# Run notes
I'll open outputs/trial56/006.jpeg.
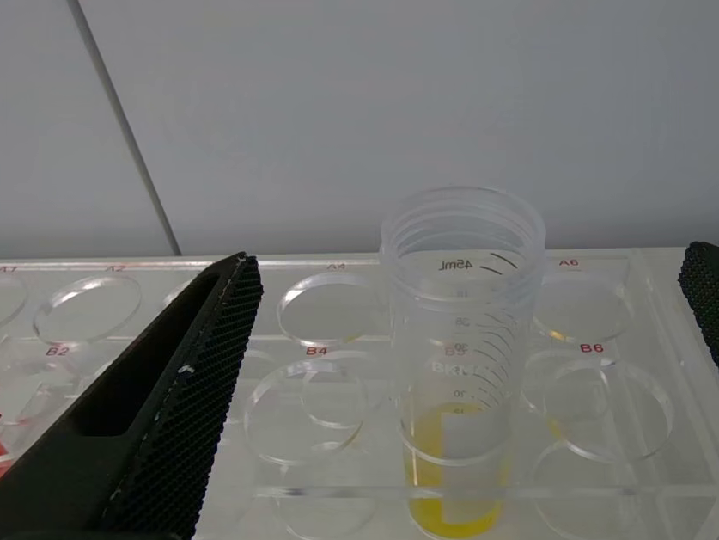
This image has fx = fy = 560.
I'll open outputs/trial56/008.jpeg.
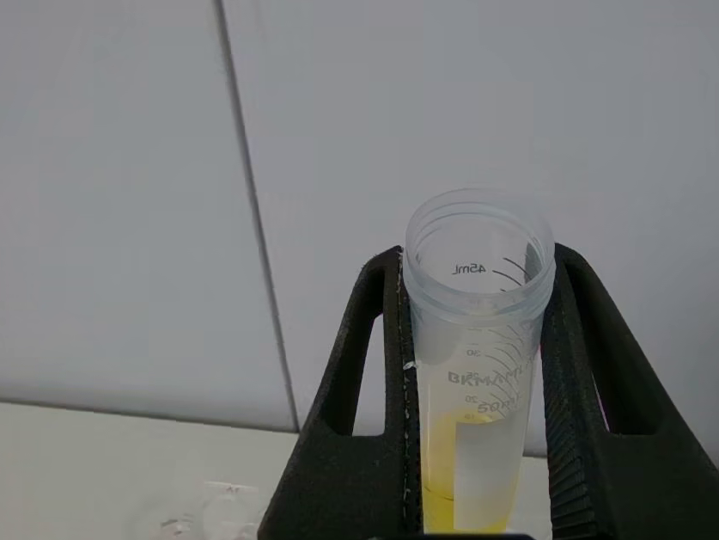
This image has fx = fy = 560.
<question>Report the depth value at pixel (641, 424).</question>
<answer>about 0.109 metres</answer>
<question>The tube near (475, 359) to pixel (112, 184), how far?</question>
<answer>about 0.283 metres</answer>
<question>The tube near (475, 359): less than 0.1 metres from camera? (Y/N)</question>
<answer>N</answer>
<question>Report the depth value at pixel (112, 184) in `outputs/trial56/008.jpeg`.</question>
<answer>about 0.356 metres</answer>
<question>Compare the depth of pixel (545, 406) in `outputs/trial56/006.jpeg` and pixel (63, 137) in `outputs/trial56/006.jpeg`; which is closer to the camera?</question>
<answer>pixel (545, 406) in `outputs/trial56/006.jpeg`</answer>
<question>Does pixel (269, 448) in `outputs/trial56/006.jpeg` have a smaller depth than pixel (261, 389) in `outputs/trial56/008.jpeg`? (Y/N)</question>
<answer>Y</answer>
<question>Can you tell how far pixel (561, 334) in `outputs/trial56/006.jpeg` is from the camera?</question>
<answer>about 0.234 metres</answer>
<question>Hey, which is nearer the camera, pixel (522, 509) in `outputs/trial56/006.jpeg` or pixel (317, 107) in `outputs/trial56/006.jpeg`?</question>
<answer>pixel (522, 509) in `outputs/trial56/006.jpeg`</answer>
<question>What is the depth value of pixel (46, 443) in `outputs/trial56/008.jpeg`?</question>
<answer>about 0.445 metres</answer>
